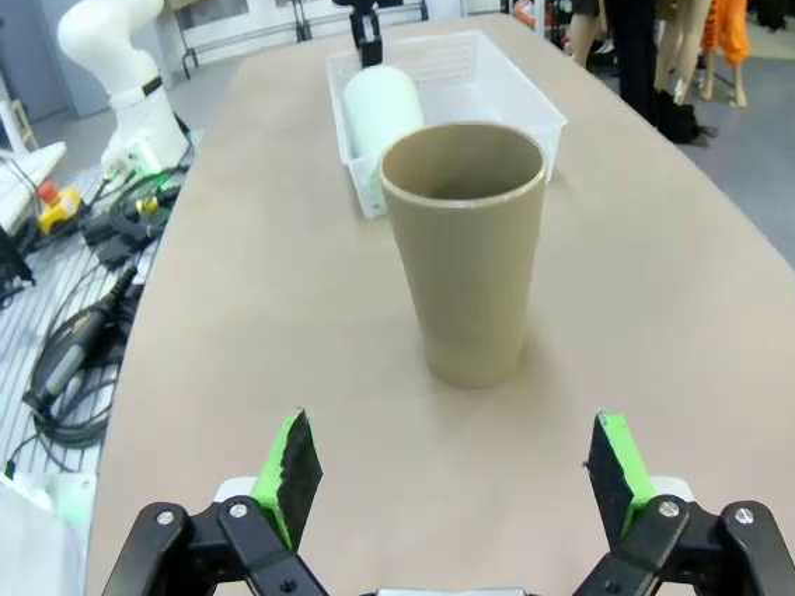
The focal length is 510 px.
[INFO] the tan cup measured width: 72 mm.
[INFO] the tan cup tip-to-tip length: 168 mm.
